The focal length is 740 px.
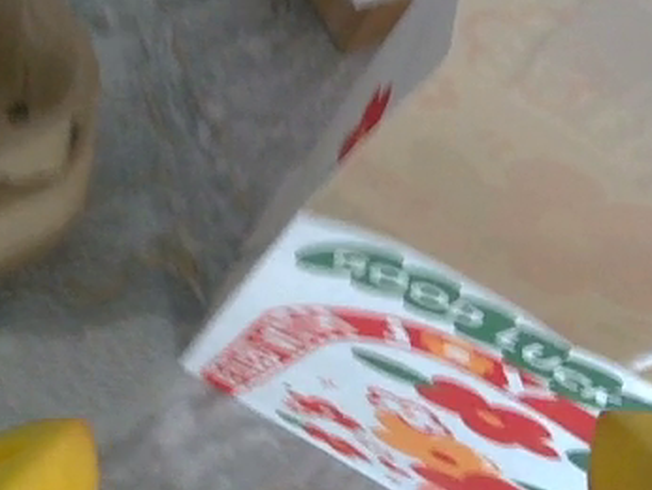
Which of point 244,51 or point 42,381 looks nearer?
point 42,381

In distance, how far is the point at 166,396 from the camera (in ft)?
1.27

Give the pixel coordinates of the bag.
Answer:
(566, 234)

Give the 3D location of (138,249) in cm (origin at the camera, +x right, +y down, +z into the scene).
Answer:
(-10.1, 0.2, 40.1)

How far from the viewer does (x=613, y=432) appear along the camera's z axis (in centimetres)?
8.9

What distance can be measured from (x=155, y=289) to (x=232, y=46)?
156 millimetres

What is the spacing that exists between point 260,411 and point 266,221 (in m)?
0.10

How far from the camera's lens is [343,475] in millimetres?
402

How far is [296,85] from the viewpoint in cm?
45.1

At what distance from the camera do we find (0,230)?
11.24 inches

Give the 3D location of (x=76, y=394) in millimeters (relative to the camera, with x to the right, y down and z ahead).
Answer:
(-124, 74, 376)

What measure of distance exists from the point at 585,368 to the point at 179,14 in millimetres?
356

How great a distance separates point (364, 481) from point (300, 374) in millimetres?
143

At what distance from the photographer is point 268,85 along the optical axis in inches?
17.55

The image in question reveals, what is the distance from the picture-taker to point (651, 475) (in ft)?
0.26

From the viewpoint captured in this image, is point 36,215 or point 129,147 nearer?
point 36,215

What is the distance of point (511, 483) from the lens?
27.7cm

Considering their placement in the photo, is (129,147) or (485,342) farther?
(129,147)
